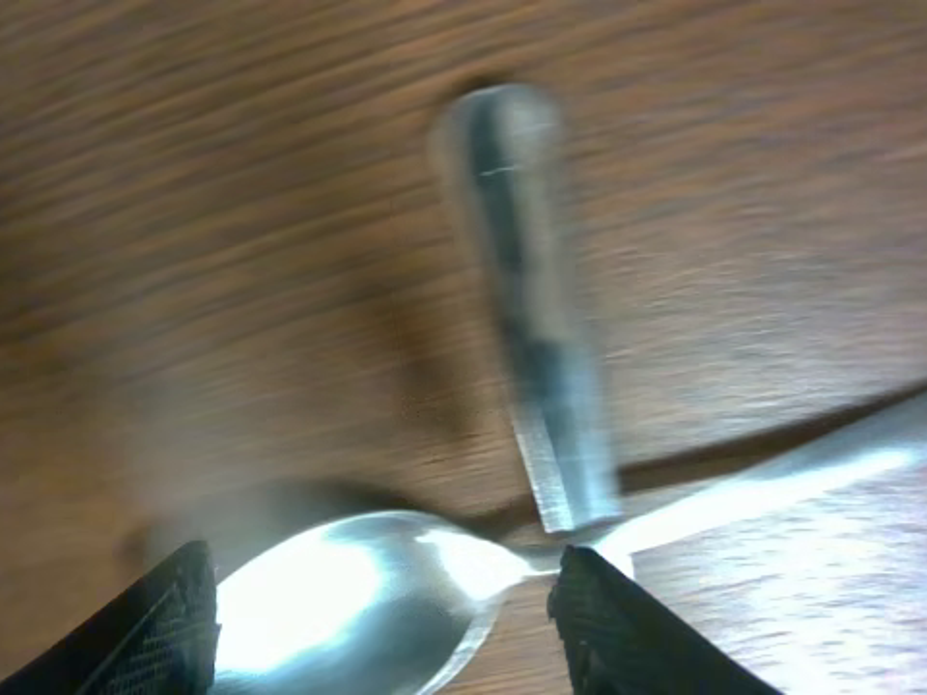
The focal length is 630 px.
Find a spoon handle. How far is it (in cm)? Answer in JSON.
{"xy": [499, 132], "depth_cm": 10.3}
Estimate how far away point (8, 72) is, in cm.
10.7
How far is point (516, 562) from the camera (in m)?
0.123
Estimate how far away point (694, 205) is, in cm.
10.3
